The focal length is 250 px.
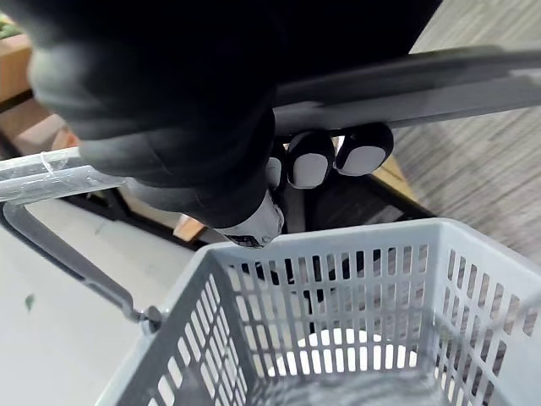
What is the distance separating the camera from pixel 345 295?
0.299 metres

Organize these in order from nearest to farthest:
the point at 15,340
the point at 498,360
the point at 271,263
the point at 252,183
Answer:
the point at 252,183 < the point at 498,360 < the point at 271,263 < the point at 15,340

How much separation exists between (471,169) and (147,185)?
102.1 cm

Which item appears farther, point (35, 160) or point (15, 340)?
point (15, 340)

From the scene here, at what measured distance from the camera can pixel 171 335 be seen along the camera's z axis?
0.200 metres

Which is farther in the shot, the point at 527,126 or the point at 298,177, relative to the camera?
the point at 527,126

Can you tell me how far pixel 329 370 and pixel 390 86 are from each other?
0.349 metres

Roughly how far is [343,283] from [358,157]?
0.722ft

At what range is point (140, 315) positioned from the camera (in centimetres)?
17.9

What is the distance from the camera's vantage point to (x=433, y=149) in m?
0.978

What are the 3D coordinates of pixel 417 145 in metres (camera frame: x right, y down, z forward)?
(0.639, -0.277, 1.063)

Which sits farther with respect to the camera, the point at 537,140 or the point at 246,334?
the point at 537,140

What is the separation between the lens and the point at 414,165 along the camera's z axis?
1.026m

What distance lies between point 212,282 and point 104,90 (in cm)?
26.7

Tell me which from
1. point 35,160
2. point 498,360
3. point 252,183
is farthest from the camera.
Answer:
point 498,360

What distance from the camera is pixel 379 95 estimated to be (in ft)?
0.321

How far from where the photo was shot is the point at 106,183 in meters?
0.099

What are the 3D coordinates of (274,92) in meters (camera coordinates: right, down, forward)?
(0.002, -0.027, 0.059)

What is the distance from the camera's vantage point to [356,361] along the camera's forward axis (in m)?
0.321

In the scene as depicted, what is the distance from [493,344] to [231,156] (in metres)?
0.274

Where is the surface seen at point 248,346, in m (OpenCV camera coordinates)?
(-0.019, 0.174, 0.330)

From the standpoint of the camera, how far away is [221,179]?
64 mm

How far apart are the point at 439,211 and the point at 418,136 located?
40.0 cm
